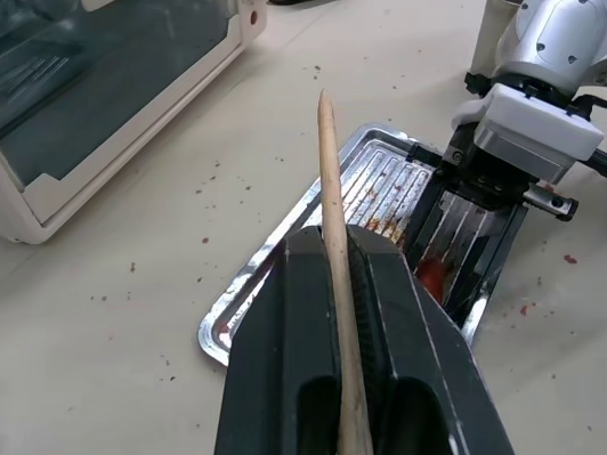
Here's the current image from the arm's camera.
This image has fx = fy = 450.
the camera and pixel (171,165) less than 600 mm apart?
Yes
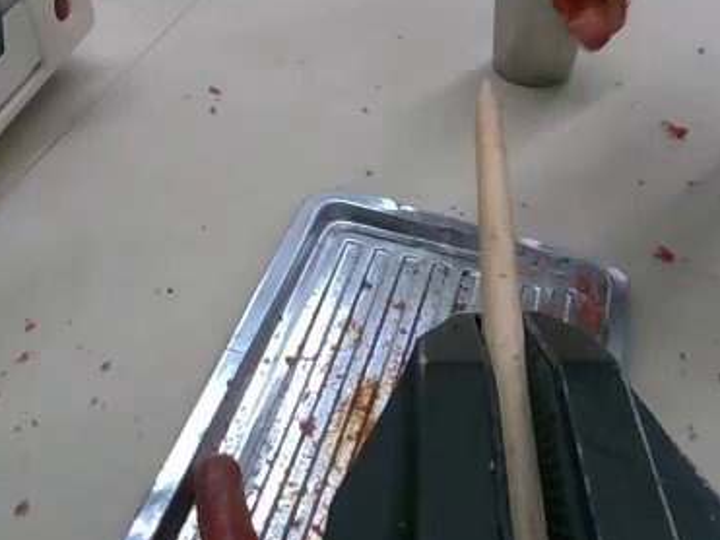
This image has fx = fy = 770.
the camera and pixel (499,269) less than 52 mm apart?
No
